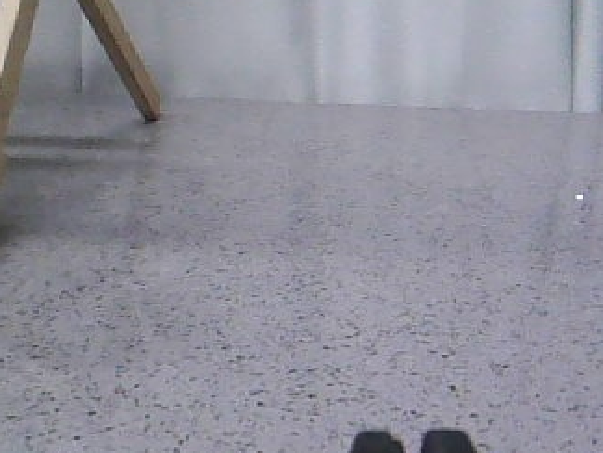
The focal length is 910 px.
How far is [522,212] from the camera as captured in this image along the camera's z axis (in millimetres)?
476

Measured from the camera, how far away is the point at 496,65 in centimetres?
67.9

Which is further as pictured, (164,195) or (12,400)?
(164,195)

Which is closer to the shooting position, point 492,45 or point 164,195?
point 164,195

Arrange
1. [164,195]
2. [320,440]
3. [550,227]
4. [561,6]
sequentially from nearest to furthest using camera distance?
[320,440], [550,227], [164,195], [561,6]

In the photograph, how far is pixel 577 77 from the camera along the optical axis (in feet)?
2.230

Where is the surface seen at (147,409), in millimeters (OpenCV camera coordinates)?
(-50, 60, 310)

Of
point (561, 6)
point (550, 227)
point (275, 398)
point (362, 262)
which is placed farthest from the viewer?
point (561, 6)

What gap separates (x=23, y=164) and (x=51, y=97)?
0.165 metres

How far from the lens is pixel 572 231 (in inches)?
17.67

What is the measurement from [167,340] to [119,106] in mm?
372

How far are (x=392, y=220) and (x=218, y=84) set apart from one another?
0.958 feet

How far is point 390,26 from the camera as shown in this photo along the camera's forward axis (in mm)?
690

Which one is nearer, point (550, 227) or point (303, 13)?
point (550, 227)

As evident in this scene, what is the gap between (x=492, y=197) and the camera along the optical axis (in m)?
0.499

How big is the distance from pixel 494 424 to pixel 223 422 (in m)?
0.088

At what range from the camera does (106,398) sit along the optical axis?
0.318 m

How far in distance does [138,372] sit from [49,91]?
44.7 cm

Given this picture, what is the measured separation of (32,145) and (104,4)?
0.108 meters

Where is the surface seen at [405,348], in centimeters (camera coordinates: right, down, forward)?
(3.9, 4.6, 34.1)

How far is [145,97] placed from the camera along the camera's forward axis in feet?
2.075

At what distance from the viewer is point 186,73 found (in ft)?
2.346

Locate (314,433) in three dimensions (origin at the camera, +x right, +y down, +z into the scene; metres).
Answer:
(0.004, 0.066, 0.291)
